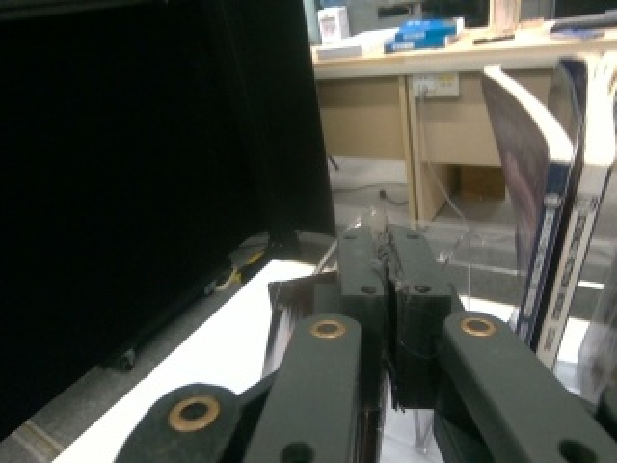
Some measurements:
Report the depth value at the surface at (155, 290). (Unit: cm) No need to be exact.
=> about 149 centimeters
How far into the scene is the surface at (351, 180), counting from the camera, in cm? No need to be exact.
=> about 245 centimeters
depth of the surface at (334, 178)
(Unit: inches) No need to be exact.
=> about 99 inches
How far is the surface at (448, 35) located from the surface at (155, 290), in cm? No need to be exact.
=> about 140 centimeters
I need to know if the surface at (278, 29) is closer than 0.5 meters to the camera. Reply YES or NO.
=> NO
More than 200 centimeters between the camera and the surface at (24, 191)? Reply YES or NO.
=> NO
